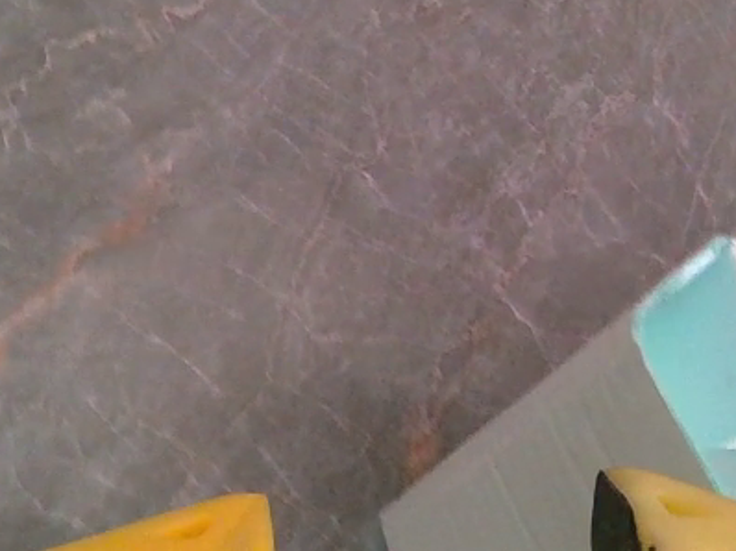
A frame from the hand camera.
measured depth of pixel (705, 76) ... 35 cm
more distant: pixel (699, 126) or pixel (58, 0) ... Pixel (699, 126)
pixel (350, 15) camera depth ... 24 cm
pixel (507, 34) z distance from camera ... 28 cm
camera distance pixel (257, 311) minus pixel (574, 431) ... 6 cm
